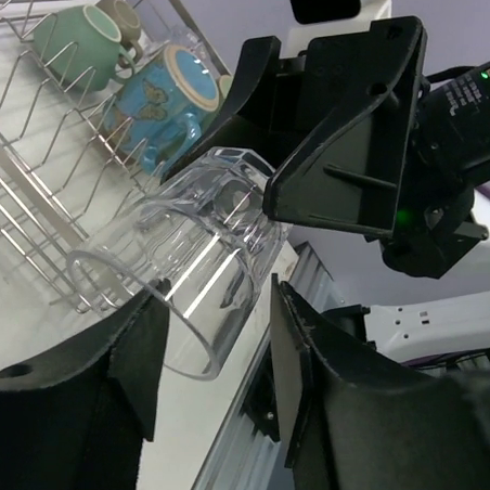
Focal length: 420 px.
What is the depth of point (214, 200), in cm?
13.7
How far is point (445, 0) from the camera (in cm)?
59.7
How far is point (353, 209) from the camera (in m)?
0.19
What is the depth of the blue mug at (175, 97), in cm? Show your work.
True size ~ 13.3 cm
Opposite edges: (122, 151), (205, 68)
Size in the image = sqrt((205 - 122)**2 + (151 - 68)**2) = 117 px
Distance = focal length * true size / size in the image = 420 * 13.3 / 117 = 47.7 cm
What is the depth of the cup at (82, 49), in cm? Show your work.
True size ~ 8.9 cm
Opposite edges: (47, 65), (121, 33)
Size in the image = sqrt((121 - 47)**2 + (65 - 33)**2) = 81 px
Distance = focal length * true size / size in the image = 420 * 8.9 / 81 = 46.1 cm
